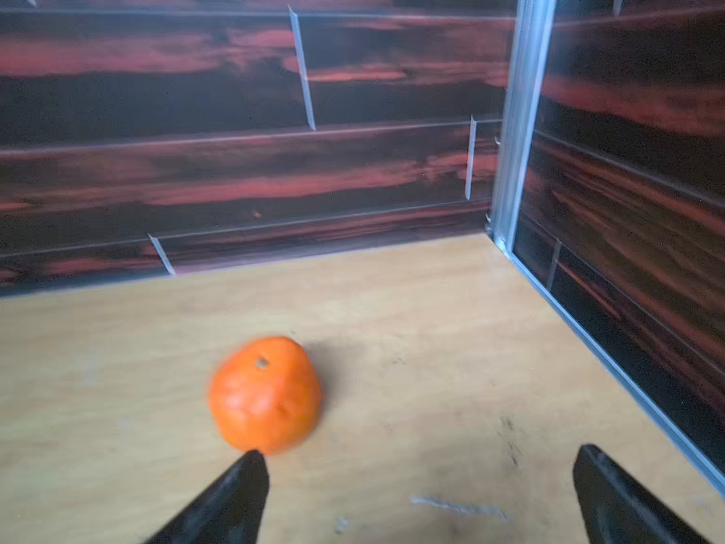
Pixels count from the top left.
How much more forward travel do the fingers need to be level with the orange (inches)? Round it. Return JSON.
Answer: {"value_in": 4}
Is the orange sitting left or right of the fingertips? Return JSON.
Answer: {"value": "left"}
